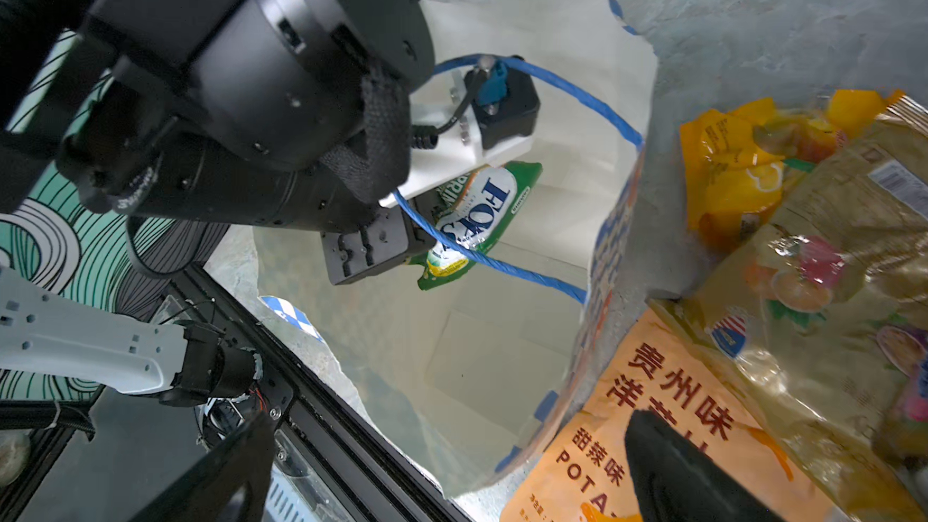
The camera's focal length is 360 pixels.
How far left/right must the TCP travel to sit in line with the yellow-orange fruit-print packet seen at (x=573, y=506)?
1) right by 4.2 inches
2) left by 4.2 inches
1
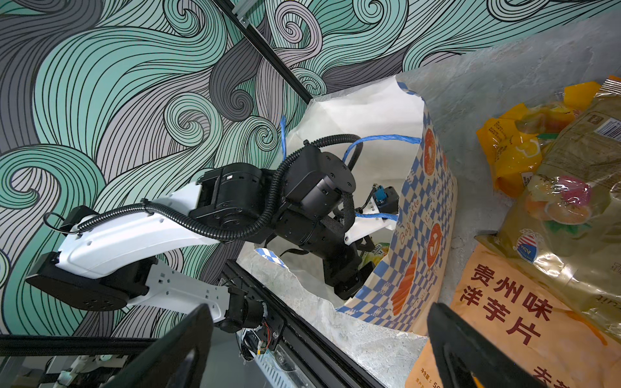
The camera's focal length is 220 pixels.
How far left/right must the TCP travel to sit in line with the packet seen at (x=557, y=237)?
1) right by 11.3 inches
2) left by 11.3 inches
1
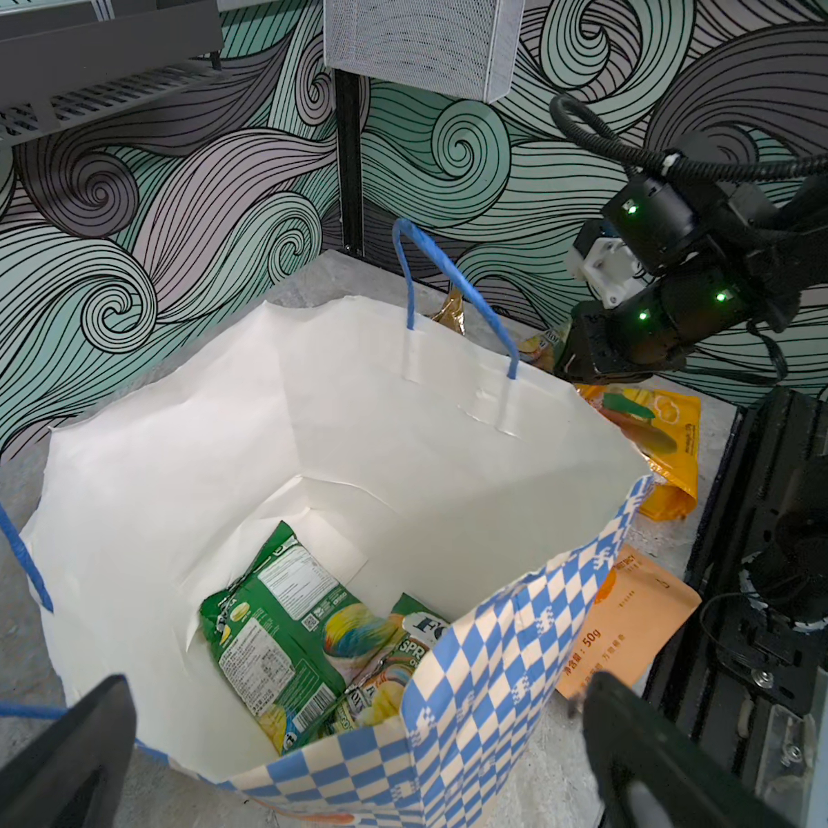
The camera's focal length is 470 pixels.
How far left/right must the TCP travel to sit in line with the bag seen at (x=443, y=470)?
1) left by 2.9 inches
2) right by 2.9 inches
2
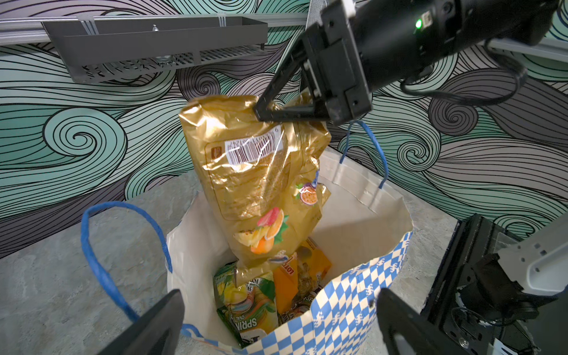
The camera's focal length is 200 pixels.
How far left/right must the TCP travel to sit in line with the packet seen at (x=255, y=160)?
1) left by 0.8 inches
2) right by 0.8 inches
1
